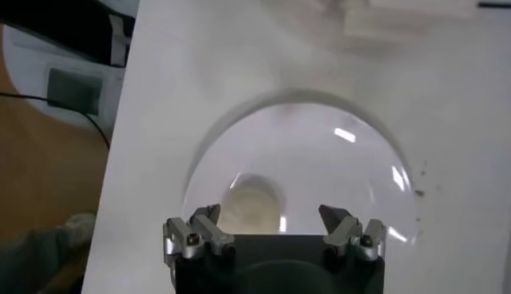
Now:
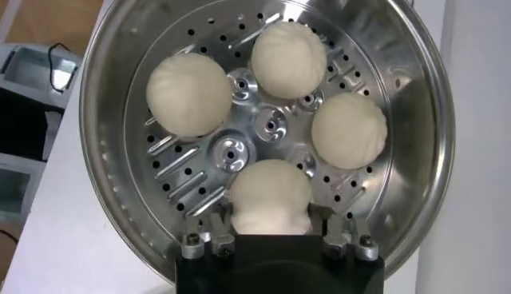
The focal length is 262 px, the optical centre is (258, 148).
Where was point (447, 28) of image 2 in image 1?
out of view
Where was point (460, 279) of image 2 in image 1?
out of view
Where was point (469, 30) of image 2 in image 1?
out of view
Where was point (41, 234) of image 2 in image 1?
[147, 47]
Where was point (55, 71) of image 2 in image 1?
out of view
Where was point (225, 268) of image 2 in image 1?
on the gripper
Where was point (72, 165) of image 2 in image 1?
out of view
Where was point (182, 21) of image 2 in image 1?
out of view
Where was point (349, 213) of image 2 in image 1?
out of view
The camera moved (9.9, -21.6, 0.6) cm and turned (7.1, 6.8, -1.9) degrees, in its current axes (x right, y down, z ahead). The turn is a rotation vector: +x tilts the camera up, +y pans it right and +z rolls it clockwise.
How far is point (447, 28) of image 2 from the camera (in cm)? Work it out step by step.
Same point in image 1: out of view, so can't triangulate
Depth ≈ 51.7 cm
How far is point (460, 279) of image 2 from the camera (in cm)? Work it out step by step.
Same point in image 1: out of view, so can't triangulate
Depth ≈ 38.3 cm
